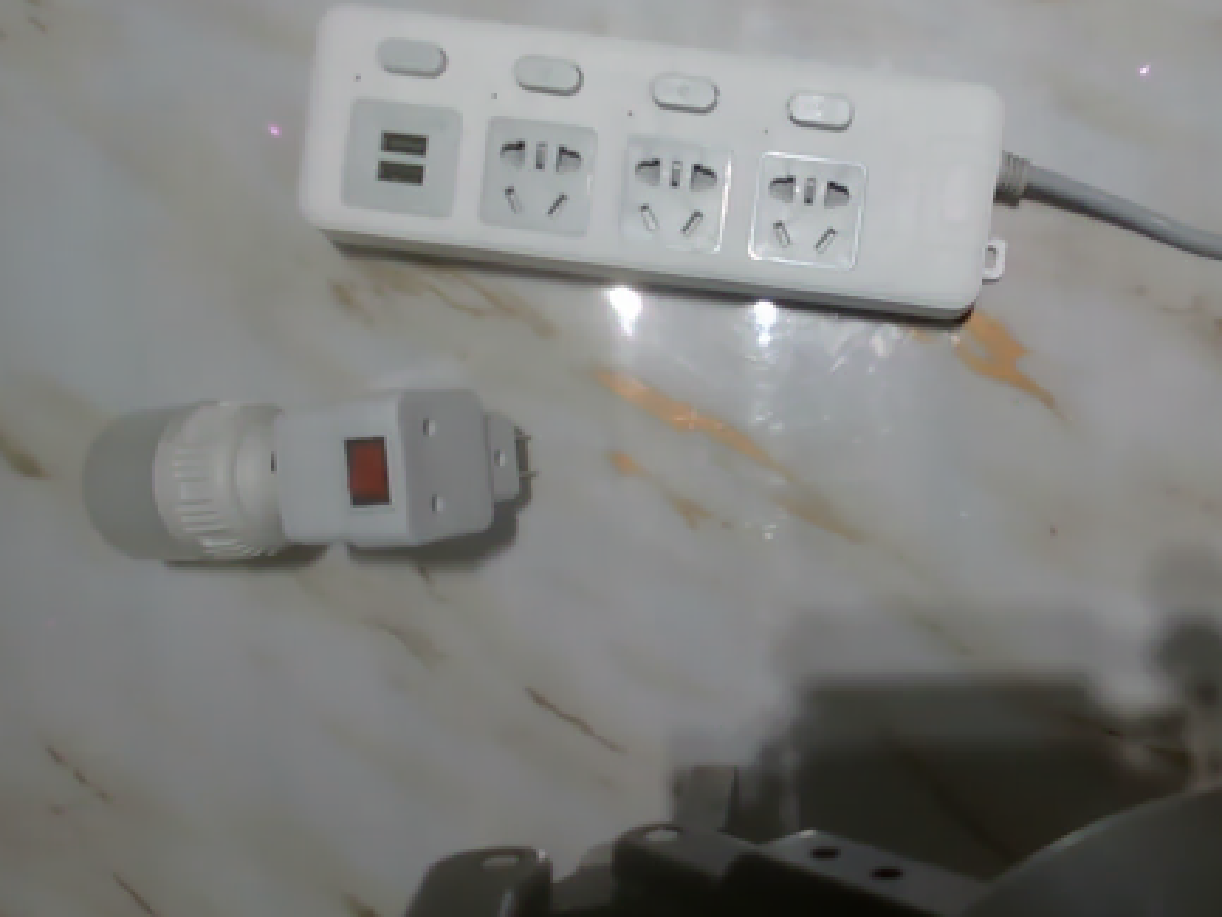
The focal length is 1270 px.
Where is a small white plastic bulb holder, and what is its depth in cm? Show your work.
Location: (224, 481)
Edge pixels: (82, 488), (516, 466)
Apparent span = sqrt((516 - 82)**2 + (488 - 466)**2) = 435 px
True span ~ 12.8 cm
Distance from the camera = focal length * true span / apparent span = 1270 * 12.8 / 435 = 37.4 cm
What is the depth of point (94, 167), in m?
0.425
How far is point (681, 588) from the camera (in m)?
0.428
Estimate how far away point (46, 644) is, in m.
0.430
